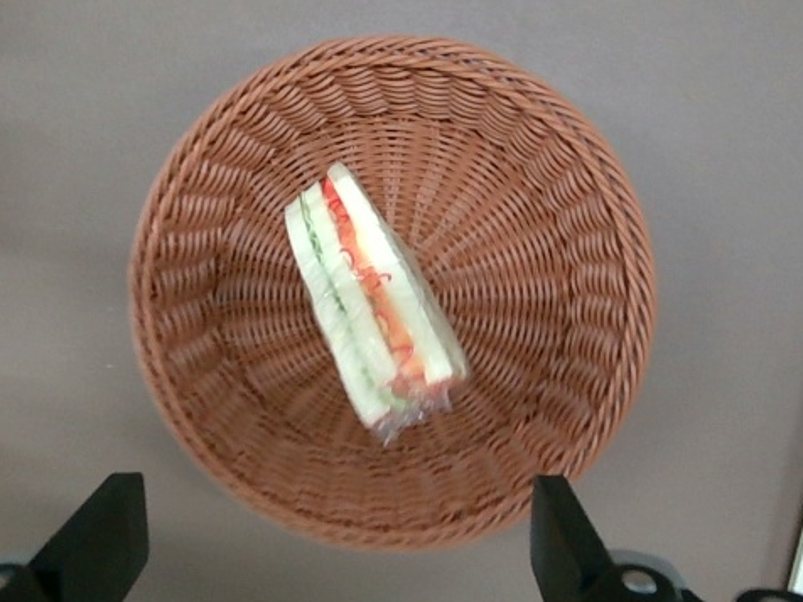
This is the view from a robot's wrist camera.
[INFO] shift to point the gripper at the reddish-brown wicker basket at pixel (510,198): 3.3in to the right, 2.3in up
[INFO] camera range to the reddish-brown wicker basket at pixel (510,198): 15.5in
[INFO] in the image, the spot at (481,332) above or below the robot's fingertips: above
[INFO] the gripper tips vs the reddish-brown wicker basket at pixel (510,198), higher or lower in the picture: lower
